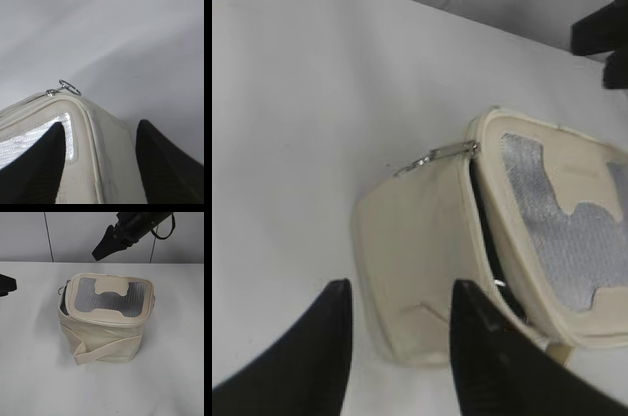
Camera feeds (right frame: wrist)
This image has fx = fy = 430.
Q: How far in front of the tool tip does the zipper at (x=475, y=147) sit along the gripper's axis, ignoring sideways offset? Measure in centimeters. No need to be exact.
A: 14 centimeters
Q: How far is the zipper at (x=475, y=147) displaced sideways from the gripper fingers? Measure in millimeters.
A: Right: 45 millimeters
